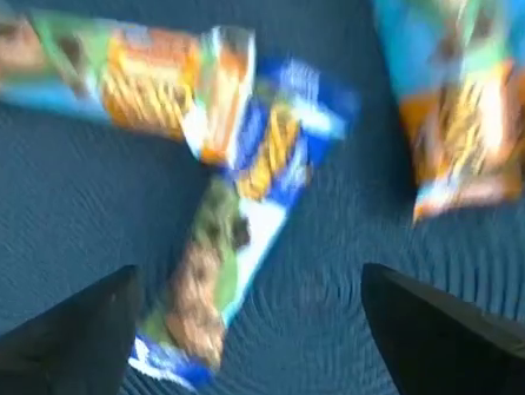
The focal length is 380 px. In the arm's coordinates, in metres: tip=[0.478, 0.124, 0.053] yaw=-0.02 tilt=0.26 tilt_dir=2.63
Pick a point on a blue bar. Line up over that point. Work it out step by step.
Blue bar: pixel (240, 224)
Where the gripper would land: (266, 241)
Error right in the picture ≈ -0.010 m
Error up in the picture ≈ 0.007 m
Picture right, in the arm's axes = (cos(yaw), sin(yaw)) = (cos(-0.02), sin(-0.02)) = (1.000, -0.020)
Picture up, in the arm's axes = (-sin(yaw), cos(yaw)) = (0.020, 1.000)
Move = error right · picture right + error up · picture up = -0.010 · (1.000, -0.020) + 0.007 · (0.020, 1.000) = (-0.010, 0.007) m
Goal = tip + move = (0.478, 0.124) + (-0.010, 0.007) = (0.468, 0.131) m
Distance to move = √((-0.010)² + 0.007²) = 0.012 m
Lined up to begin with (within 0.02 m)? 0.012 < 0.02, so yes
